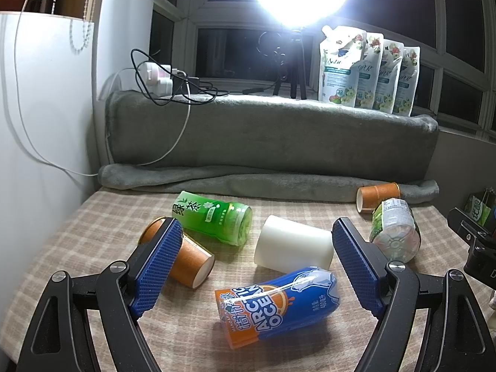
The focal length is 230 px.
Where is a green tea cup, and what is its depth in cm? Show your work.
Pixel: (214, 217)
Edge pixels: (206, 235), (215, 199)
Span in the image = √((215 − 206)² + (235 − 199)²) = 37 px
Actual span ≈ 5.5 cm
Distance = focal length × actual span / span in the image = 230 × 5.5 / 37 = 34.2 cm
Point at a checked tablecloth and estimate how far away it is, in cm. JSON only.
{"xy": [299, 350], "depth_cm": 17.2}
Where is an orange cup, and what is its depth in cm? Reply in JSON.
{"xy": [188, 257], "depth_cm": 23.5}
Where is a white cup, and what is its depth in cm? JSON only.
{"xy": [294, 246], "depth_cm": 25.8}
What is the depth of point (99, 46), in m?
0.404
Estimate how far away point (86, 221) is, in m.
0.320
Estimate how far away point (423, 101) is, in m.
1.185
